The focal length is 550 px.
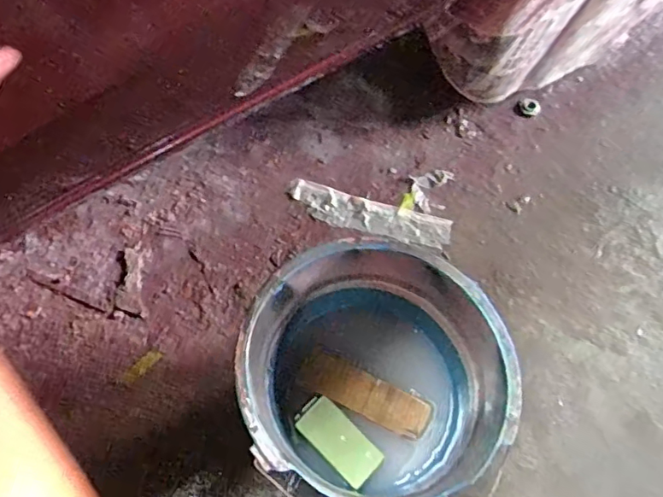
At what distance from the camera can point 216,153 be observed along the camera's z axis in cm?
88.1

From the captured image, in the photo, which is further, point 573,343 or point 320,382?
point 573,343

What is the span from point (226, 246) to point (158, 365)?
202 mm

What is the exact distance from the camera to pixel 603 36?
0.87 meters

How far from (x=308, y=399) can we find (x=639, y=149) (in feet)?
2.12

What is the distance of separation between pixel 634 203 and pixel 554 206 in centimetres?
11.3

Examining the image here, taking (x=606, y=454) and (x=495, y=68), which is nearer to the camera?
(x=606, y=454)

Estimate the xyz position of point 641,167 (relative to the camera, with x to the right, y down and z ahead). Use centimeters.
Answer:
(46.9, -12.3, 87.0)

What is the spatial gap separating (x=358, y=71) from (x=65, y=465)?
28.37 inches

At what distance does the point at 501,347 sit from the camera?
1.743 ft

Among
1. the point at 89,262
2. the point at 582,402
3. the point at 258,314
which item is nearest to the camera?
the point at 258,314

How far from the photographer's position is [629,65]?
0.94m

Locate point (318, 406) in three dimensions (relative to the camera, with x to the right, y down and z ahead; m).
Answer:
(-0.016, 0.178, 0.623)

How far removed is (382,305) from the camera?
712 millimetres

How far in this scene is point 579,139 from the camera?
2.930ft

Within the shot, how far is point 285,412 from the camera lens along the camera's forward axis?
0.63 m

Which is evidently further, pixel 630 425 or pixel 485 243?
pixel 485 243

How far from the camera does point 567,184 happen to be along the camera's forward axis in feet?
2.82

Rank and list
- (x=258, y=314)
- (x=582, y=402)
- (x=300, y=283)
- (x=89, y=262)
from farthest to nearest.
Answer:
(x=89, y=262)
(x=582, y=402)
(x=300, y=283)
(x=258, y=314)

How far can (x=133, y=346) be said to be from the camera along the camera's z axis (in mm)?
764

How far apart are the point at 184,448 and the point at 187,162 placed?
0.43m

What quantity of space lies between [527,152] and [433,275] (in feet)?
1.32

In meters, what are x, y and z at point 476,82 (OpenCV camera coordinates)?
(0.202, -0.233, 0.789)
